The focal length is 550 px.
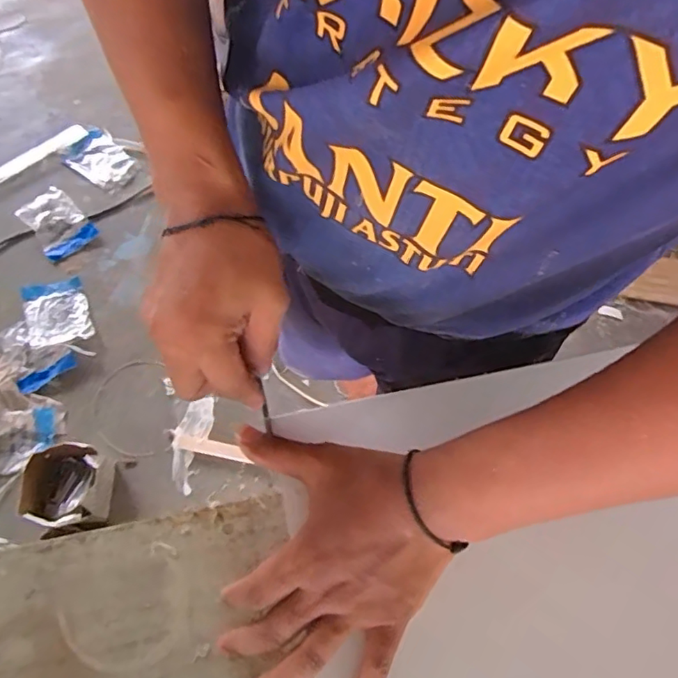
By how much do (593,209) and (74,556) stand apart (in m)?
0.362

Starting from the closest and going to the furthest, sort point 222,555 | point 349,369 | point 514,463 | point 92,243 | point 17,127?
point 514,463 → point 222,555 → point 349,369 → point 92,243 → point 17,127

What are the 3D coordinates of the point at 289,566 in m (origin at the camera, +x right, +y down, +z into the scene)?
(-0.027, 0.125, 0.301)

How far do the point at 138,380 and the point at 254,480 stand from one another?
1.149ft

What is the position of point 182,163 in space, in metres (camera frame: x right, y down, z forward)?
(-0.083, -0.092, 0.288)

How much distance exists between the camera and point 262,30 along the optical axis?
28.7cm

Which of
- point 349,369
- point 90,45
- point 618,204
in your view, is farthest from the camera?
point 90,45

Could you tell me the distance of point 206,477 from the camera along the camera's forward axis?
1178mm

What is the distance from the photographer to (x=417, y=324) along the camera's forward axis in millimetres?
371

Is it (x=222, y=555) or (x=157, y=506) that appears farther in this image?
(x=157, y=506)

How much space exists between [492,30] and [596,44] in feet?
0.098

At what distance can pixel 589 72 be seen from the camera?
16.4 centimetres

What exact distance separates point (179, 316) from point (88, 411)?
3.448 ft

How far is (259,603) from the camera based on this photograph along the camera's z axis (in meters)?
0.304

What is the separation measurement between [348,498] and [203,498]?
94.2 centimetres

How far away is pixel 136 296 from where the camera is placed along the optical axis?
4.274 ft

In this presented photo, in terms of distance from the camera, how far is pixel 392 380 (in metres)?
0.501

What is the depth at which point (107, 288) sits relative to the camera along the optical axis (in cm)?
132.4

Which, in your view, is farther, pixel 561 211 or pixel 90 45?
pixel 90 45

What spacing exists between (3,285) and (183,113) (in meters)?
1.260

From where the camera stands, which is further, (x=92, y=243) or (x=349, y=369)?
(x=92, y=243)

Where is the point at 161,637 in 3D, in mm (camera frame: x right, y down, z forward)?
(-111, 186, 341)

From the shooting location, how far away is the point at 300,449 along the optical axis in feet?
1.101
